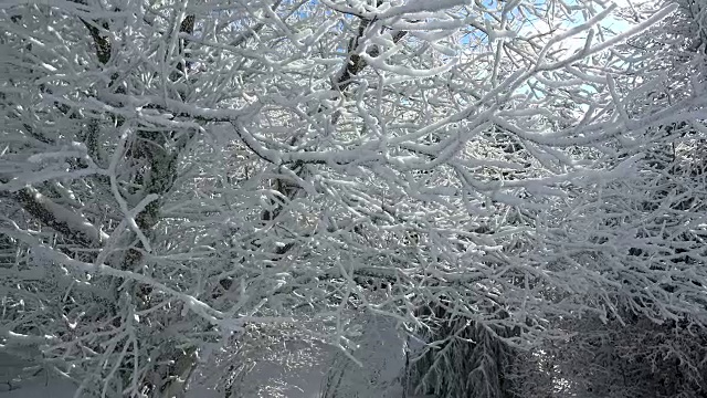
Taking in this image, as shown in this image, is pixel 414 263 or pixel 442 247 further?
pixel 414 263

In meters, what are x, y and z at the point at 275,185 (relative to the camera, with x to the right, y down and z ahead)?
(-0.56, -0.10, 4.23)

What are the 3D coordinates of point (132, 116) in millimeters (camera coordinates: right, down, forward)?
(-849, -315, 2266)

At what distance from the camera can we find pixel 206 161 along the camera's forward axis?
383 centimetres

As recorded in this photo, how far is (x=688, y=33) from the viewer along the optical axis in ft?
22.8

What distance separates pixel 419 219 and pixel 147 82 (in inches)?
68.4

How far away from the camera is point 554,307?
15.3 ft

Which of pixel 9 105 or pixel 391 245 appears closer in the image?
pixel 9 105

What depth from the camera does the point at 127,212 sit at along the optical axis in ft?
6.93

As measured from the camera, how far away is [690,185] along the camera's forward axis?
5938 mm

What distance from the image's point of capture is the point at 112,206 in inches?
142

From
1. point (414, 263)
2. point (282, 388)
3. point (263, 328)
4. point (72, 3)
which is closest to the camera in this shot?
point (72, 3)

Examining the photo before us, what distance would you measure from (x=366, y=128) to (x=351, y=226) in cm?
74

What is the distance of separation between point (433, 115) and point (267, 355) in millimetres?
4821

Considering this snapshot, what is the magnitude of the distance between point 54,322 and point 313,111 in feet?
7.21

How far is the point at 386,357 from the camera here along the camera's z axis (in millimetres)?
8367

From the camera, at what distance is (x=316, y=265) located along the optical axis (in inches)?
171

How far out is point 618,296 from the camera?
7.11m

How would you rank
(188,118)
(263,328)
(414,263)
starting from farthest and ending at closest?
(263,328)
(414,263)
(188,118)

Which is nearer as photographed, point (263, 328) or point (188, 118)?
point (188, 118)

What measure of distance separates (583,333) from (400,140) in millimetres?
5755

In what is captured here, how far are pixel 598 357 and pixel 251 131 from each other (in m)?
6.68

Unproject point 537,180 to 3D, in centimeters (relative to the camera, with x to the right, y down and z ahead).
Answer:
(67, -7, 216)
